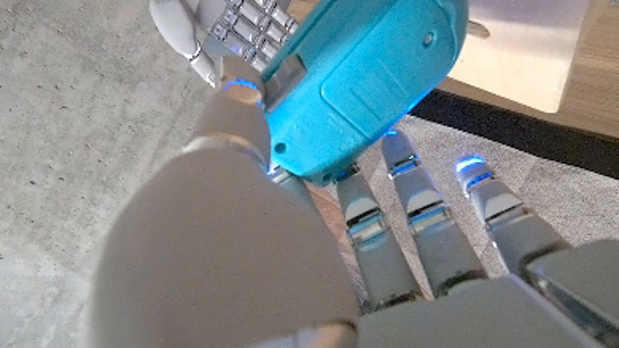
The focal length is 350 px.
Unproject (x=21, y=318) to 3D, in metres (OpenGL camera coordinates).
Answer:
(-0.728, -0.338, -0.859)

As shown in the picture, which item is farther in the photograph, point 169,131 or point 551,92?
point 169,131

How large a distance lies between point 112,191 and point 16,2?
1.302 feet

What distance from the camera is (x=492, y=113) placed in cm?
57.8

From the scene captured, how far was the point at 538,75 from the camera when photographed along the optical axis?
8.64 inches

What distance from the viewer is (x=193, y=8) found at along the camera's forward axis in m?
0.430

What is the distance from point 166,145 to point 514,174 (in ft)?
2.646

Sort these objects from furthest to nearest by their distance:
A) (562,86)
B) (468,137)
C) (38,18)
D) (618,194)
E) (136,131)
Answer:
(136,131) → (38,18) → (468,137) → (618,194) → (562,86)

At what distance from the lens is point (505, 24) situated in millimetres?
199

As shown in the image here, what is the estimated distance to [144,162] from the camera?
924 mm

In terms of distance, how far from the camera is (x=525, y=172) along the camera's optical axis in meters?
0.479

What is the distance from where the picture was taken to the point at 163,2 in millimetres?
417

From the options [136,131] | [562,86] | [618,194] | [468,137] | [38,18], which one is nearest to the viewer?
[562,86]

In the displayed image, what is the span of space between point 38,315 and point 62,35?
2.109 feet

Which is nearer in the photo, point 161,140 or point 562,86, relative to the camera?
point 562,86

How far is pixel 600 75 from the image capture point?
1.228ft

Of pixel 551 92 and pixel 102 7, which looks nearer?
pixel 551 92

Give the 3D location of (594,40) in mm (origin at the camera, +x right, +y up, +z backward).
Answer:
(262, 111, -339)

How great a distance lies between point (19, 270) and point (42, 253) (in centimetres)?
5.8

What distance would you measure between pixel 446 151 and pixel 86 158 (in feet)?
2.594

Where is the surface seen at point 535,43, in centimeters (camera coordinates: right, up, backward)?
(12.1, 6.3, -19.7)

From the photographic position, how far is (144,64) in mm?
850

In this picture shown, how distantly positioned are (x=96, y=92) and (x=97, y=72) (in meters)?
0.042
